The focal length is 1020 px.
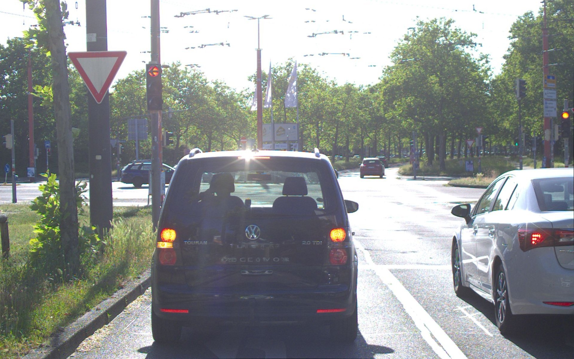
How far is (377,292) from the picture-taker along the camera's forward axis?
11999 mm

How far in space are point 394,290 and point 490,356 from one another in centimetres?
432

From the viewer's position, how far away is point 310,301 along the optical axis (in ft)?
26.0

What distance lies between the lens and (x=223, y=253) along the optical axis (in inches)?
307

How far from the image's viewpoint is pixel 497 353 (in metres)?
8.23

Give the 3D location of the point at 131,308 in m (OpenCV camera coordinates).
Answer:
(-1.58, 1.35, 10.51)

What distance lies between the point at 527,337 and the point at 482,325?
40.3 inches

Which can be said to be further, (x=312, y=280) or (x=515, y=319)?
(x=515, y=319)

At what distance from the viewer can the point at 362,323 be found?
987cm

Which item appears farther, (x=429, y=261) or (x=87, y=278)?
(x=429, y=261)

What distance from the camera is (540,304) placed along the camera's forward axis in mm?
8283

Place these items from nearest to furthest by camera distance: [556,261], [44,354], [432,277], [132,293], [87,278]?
[44,354] < [556,261] < [132,293] < [87,278] < [432,277]

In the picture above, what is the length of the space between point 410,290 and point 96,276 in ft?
12.3

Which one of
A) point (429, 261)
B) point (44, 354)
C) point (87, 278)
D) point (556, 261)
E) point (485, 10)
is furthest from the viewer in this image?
point (485, 10)

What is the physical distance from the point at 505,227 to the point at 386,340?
1506mm

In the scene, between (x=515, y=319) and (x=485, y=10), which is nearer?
(x=515, y=319)

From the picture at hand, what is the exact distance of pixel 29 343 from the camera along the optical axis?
7.57m

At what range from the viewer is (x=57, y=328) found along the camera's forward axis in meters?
8.43

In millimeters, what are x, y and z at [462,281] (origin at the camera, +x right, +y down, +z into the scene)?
(2055, 1214, 11896)

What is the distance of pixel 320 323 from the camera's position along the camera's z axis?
798cm

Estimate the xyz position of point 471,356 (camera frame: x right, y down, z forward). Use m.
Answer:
(1.48, 1.42, 8.13)

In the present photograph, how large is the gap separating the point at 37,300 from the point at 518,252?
4520 mm

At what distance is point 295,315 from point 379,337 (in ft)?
4.61
